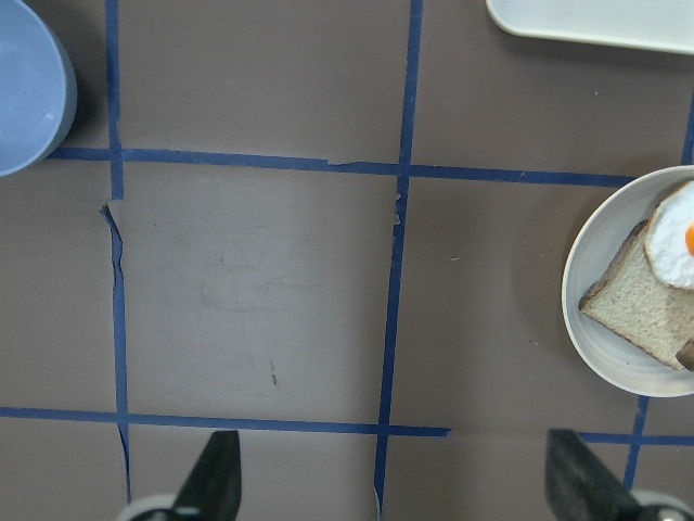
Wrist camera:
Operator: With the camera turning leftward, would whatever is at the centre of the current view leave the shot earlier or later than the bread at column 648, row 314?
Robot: Later
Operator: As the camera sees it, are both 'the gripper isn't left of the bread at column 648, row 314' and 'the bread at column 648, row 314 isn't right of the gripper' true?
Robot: No
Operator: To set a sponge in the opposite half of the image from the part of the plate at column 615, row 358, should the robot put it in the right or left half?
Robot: Left
